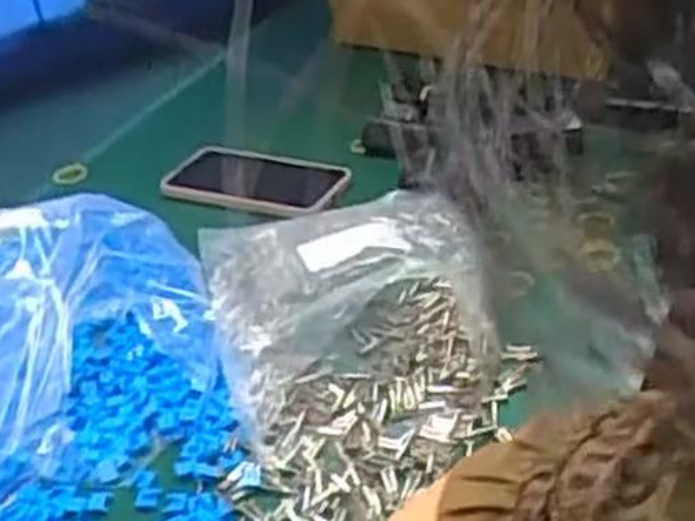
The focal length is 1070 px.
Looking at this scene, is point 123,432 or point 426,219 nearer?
point 123,432

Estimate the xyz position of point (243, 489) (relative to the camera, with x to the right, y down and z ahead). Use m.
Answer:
(-0.064, 0.143, 0.667)

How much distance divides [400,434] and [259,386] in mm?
107

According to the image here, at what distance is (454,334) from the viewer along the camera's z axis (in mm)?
749

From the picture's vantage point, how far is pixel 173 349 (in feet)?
2.570

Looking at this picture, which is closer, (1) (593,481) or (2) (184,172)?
(1) (593,481)

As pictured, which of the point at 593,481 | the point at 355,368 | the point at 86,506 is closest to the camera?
the point at 593,481

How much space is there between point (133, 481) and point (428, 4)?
71.4 cm

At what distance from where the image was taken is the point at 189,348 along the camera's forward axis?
2.575ft

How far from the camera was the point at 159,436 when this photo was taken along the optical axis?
0.720m

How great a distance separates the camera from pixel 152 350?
2.589ft

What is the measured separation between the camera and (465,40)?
47.93 inches

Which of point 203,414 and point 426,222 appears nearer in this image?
point 203,414

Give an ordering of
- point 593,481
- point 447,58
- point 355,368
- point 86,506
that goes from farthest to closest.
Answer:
point 447,58, point 355,368, point 86,506, point 593,481

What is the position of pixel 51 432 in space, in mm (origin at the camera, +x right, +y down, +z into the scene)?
(-193, 114, 727)

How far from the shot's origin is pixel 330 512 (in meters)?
0.637

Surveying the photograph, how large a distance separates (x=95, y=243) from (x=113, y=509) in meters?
0.248

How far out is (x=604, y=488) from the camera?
357 millimetres

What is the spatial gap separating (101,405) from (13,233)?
0.678 feet

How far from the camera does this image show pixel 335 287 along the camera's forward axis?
0.715 meters

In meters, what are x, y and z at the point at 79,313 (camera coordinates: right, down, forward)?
(-0.183, 0.037, 0.762)

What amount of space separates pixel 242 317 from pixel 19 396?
0.159 metres

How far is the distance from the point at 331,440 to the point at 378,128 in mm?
389
